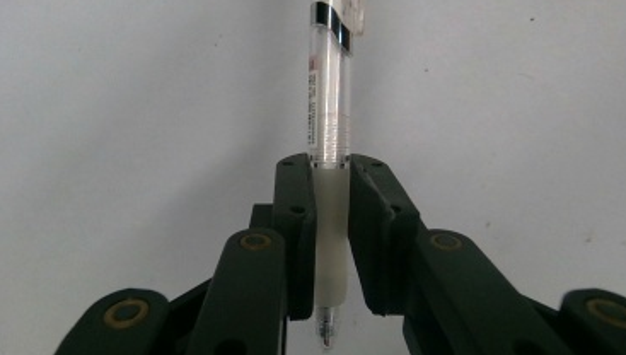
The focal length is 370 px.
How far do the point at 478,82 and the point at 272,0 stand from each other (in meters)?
0.081

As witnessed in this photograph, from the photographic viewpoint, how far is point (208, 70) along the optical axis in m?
0.130

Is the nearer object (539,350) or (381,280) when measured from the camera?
(539,350)

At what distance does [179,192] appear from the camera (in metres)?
0.133

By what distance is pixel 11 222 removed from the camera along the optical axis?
0.423ft

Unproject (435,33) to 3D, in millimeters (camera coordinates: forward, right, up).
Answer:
(136, 45, 52)

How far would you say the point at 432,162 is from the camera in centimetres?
13.9

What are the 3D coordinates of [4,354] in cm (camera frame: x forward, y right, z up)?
(13.2, -11.4, -6.5)

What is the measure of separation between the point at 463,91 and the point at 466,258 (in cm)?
8.6

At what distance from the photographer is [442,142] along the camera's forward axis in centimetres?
13.9

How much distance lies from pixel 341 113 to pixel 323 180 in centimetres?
1.8

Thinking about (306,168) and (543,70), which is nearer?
(306,168)

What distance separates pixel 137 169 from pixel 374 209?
9.0 cm

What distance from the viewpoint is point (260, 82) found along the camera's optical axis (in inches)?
5.20

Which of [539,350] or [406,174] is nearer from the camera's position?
[539,350]

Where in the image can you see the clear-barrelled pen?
(330, 106)

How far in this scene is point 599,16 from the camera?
141mm

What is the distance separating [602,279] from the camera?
14.8cm
